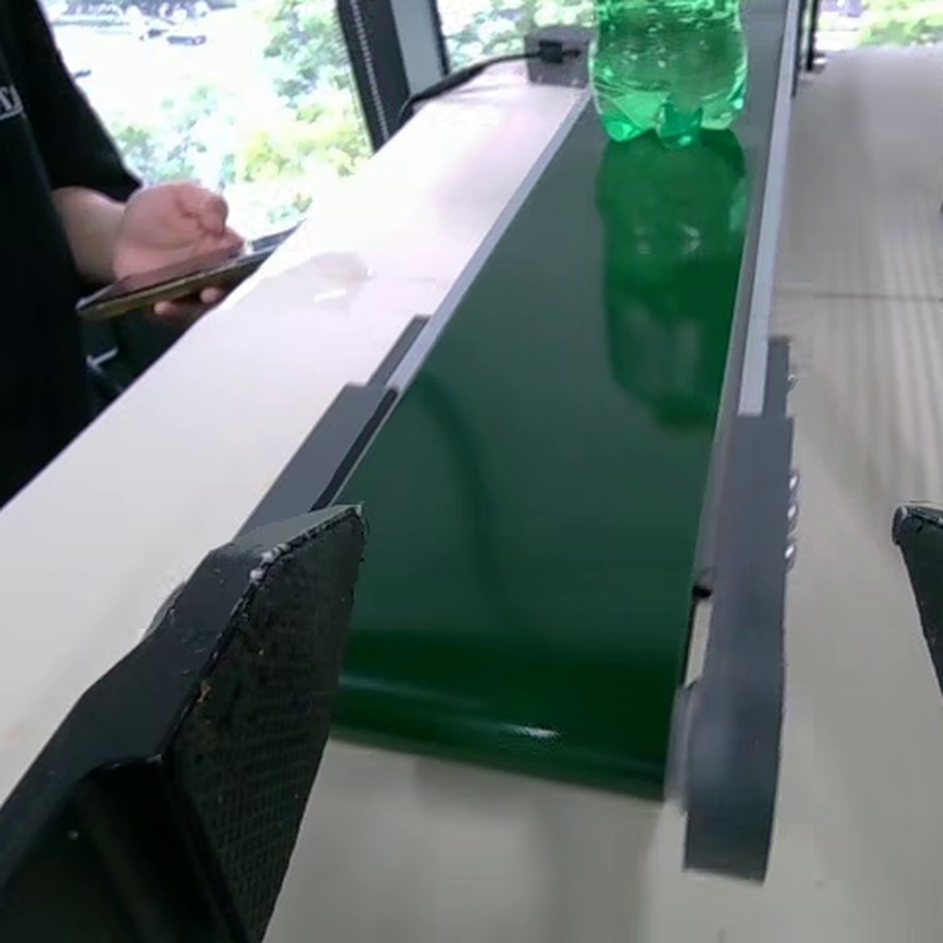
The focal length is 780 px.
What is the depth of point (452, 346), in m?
0.212
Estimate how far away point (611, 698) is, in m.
0.125
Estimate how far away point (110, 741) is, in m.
0.056
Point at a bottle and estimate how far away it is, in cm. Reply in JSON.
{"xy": [668, 57], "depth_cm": 28.8}
